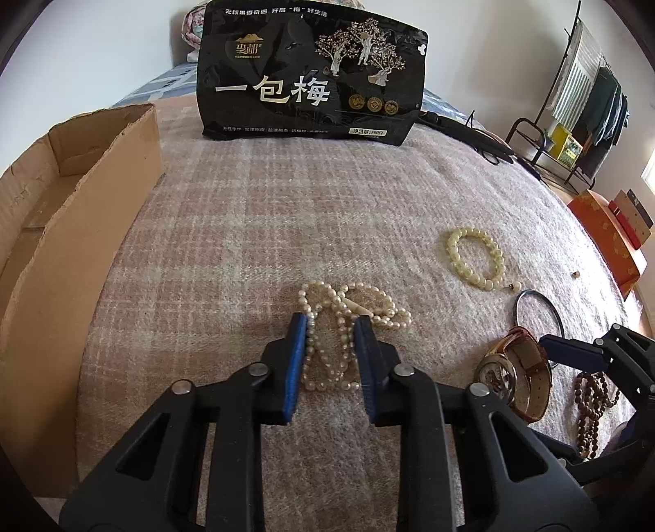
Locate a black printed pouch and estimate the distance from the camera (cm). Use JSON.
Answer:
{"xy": [311, 73], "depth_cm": 19.4}

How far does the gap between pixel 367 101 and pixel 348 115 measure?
1.03 inches

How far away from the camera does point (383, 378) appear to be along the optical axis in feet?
0.25

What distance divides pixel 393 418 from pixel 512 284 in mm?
160

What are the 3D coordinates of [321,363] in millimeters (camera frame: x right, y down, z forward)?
(-3, 48, 107)

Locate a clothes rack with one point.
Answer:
(581, 102)

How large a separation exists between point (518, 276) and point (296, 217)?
0.19 meters

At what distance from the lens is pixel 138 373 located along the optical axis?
84mm

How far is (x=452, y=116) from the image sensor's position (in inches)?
21.35

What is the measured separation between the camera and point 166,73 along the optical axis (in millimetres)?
538

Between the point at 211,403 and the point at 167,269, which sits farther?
the point at 167,269

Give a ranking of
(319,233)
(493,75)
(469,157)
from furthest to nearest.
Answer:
1. (493,75)
2. (469,157)
3. (319,233)

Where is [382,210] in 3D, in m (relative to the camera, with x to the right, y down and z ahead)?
(0.040, -0.035, 0.183)

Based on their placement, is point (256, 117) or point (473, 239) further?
point (256, 117)

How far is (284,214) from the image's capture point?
0.534 feet

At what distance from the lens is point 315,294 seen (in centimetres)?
12.9

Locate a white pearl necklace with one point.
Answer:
(360, 303)

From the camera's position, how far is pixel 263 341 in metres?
0.11

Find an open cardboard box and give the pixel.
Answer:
(82, 229)

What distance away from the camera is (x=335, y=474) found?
7.6 centimetres

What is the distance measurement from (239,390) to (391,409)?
0.05m
